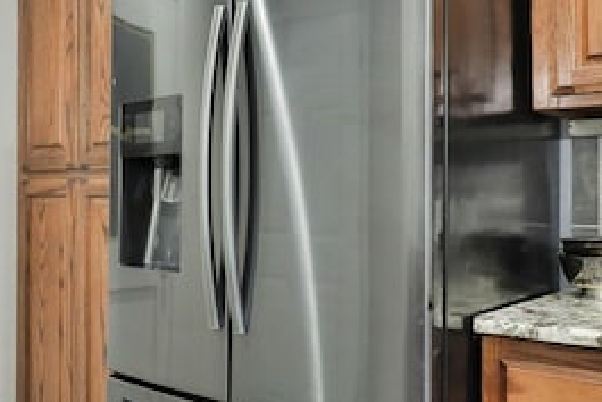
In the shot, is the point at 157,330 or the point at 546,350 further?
the point at 157,330

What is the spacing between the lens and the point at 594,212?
1931 millimetres

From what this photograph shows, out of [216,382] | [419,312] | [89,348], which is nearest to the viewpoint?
[419,312]

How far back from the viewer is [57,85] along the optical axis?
2.38m

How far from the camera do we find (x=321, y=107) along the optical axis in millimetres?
1412

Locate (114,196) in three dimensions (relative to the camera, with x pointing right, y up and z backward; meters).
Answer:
(-0.50, 0.01, -1.86)

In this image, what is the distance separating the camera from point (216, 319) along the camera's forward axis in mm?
1517

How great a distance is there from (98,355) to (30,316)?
41cm

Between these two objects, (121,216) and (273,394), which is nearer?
(273,394)

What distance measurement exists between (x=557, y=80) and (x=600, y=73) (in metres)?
0.09

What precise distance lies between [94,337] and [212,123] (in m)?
1.02

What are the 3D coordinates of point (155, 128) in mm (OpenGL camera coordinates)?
(-367, 181, -1737)

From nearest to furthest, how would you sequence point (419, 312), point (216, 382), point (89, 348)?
point (419, 312) → point (216, 382) → point (89, 348)

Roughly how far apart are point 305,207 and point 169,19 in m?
0.61

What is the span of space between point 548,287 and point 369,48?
876mm

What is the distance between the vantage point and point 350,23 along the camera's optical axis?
1381 millimetres

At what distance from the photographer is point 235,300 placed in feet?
4.87

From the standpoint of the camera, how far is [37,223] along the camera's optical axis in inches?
95.9

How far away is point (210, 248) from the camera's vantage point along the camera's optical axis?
1527 mm

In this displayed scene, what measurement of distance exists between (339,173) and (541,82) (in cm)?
60

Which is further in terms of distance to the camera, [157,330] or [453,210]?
[157,330]

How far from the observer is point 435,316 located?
4.30 feet

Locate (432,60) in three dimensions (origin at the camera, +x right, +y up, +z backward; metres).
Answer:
(0.23, 0.26, -1.31)
